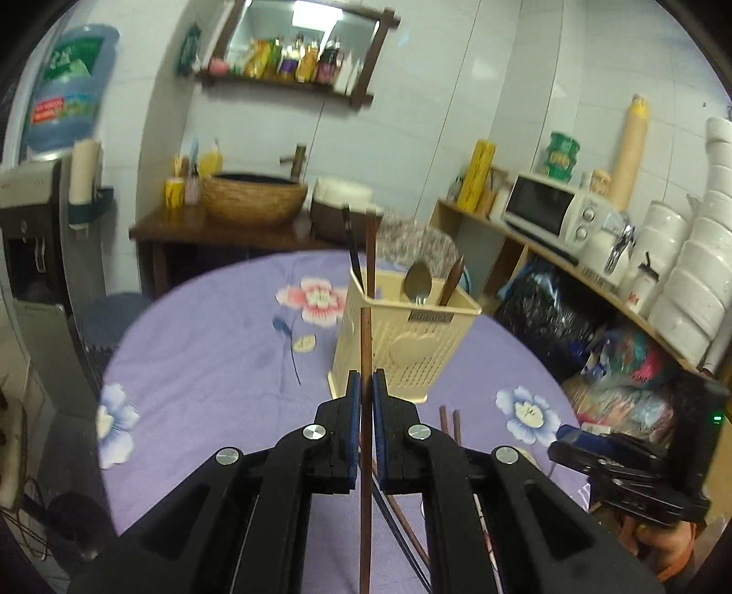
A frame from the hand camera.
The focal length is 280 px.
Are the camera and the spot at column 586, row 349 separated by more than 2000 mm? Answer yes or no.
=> no
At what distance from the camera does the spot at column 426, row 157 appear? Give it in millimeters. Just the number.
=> 1220
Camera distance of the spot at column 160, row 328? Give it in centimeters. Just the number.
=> 32.9
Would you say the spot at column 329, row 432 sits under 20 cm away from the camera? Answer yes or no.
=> yes
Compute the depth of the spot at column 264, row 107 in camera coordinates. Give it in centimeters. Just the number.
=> 89.3
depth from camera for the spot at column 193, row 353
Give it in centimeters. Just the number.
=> 31.8
